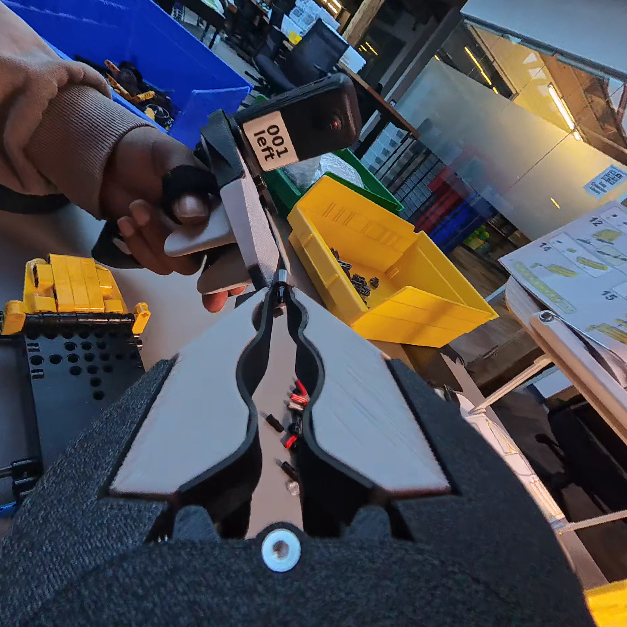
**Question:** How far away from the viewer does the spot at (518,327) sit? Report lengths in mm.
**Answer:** 4581 mm.

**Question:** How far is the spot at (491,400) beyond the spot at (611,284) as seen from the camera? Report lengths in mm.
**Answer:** 95 mm.

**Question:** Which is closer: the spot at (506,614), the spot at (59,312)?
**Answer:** The spot at (506,614).

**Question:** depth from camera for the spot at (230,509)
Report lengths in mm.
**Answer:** 72 mm.

